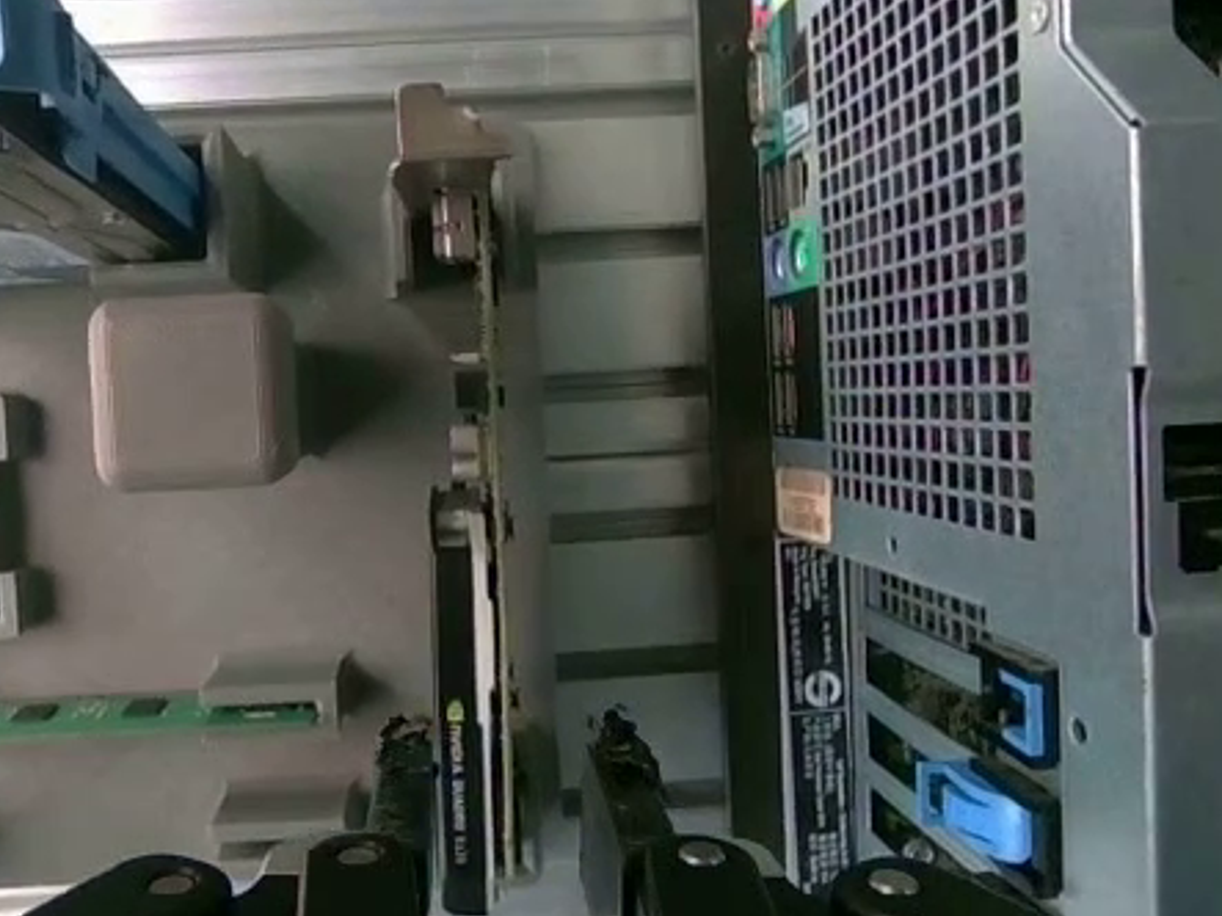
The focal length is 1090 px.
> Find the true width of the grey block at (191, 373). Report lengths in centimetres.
3.0 centimeters
